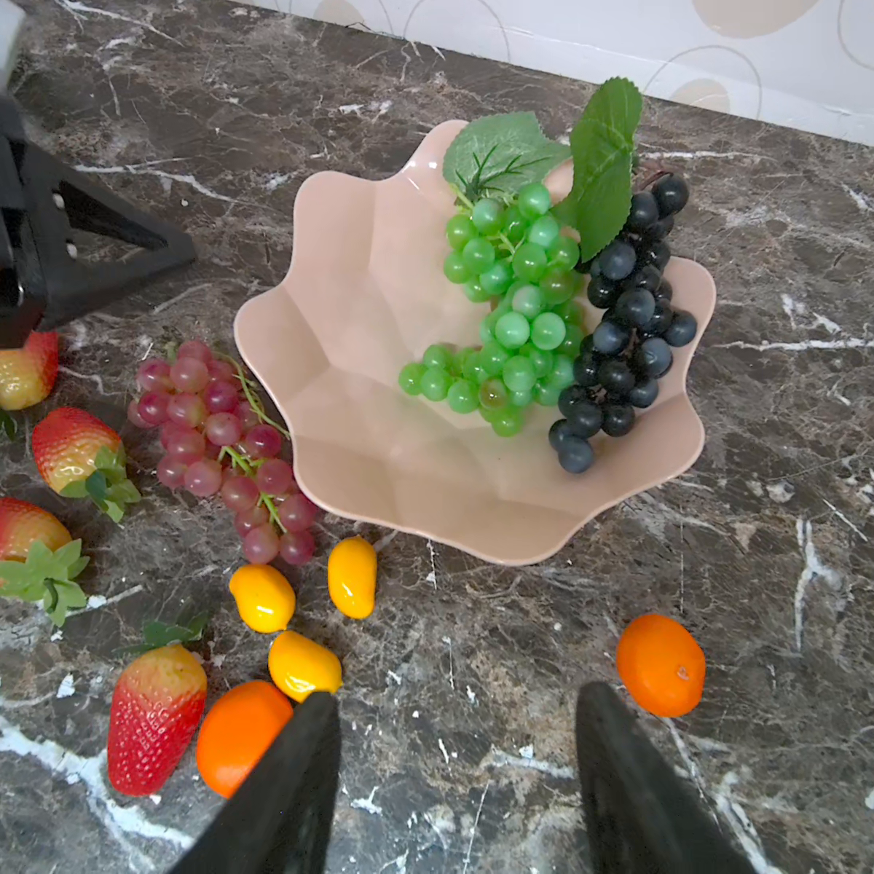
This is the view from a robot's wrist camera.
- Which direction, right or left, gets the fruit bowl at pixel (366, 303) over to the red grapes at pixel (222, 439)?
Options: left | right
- left
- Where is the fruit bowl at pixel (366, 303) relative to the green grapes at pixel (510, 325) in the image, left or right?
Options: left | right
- left
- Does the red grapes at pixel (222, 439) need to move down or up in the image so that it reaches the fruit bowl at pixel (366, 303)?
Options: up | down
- up
